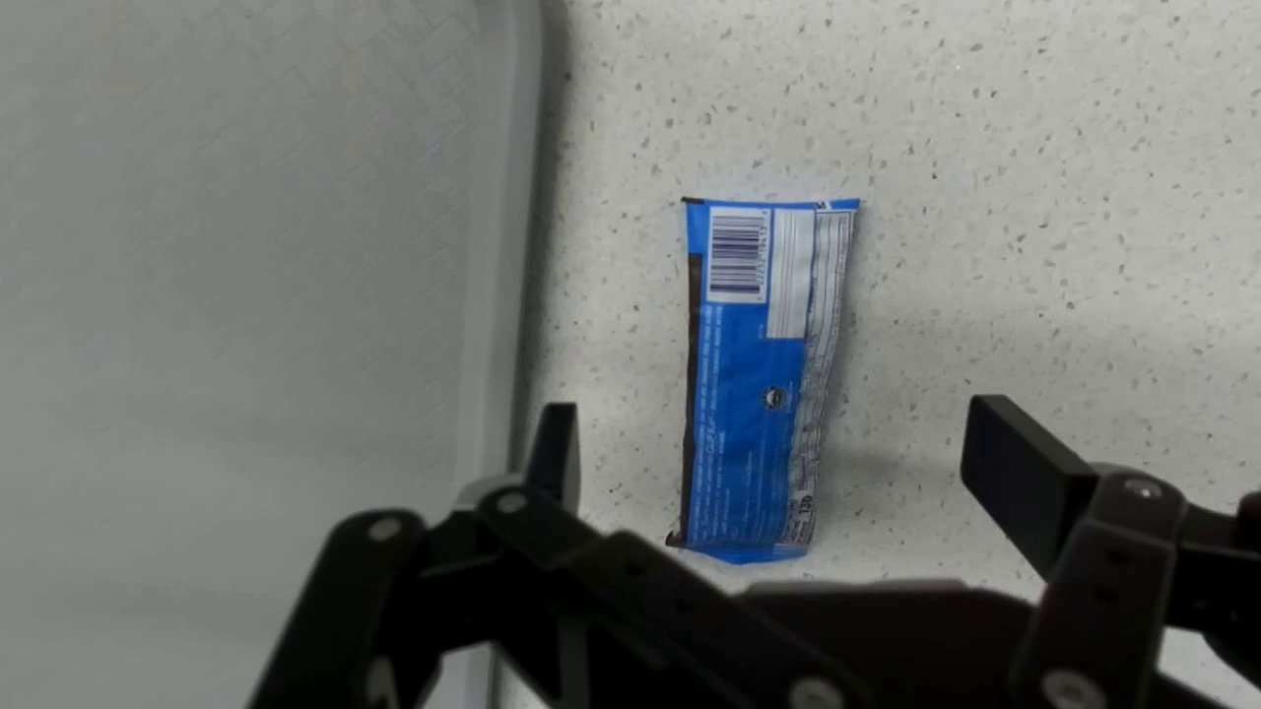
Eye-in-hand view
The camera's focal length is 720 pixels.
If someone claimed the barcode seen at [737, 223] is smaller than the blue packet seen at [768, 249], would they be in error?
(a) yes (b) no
(b)
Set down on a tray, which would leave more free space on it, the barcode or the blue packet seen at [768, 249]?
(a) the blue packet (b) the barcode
(b)
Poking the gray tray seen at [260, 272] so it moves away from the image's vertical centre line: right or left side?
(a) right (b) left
(a)
